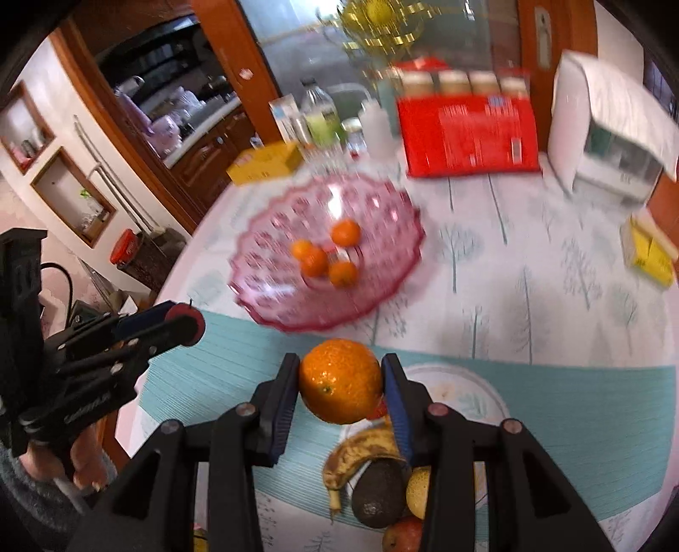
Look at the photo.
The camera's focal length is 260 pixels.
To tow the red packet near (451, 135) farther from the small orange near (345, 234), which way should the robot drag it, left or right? right
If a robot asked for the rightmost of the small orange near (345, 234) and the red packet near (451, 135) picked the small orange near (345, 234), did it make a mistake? yes
